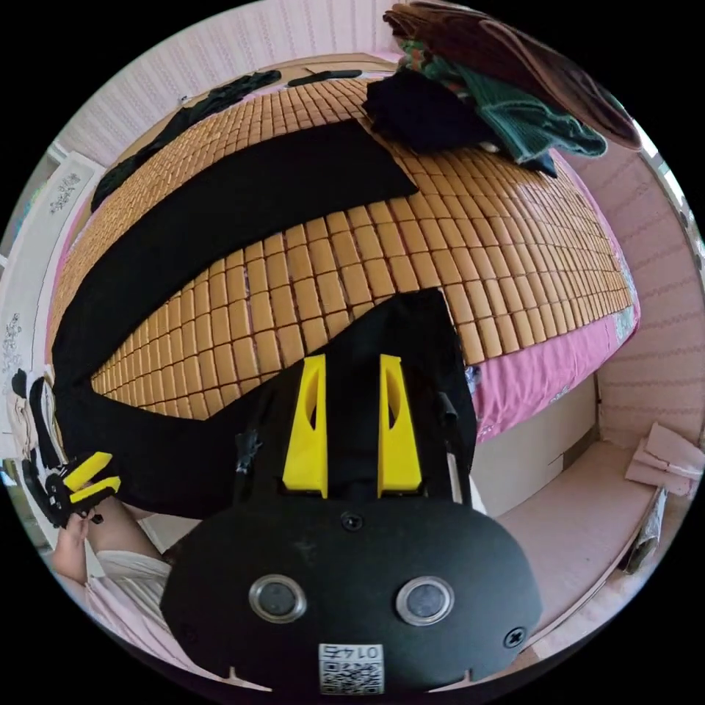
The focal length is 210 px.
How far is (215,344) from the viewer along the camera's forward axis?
0.204 m

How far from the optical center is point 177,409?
0.663ft

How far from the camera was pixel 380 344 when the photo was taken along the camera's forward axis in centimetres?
18.7

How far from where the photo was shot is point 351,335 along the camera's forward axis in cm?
18.9

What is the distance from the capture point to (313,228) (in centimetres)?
20.9

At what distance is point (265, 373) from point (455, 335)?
0.633 ft

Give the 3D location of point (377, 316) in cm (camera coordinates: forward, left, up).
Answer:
(19.1, -2.6, 4.0)

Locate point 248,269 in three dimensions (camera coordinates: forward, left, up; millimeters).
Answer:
(209, 115, 104)

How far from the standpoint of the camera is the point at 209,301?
20.9 centimetres

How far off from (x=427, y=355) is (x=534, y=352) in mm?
153

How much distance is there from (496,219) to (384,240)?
171mm

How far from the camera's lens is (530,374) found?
0.626ft

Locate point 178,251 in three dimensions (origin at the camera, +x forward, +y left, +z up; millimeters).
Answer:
(209, 242, 153)

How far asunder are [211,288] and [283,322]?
11.2cm

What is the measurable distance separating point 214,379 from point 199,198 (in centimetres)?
28.7

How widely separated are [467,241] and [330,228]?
16.3 cm

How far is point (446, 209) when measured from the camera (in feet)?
0.665

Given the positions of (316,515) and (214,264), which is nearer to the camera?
(316,515)

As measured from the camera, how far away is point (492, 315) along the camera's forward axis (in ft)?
0.638
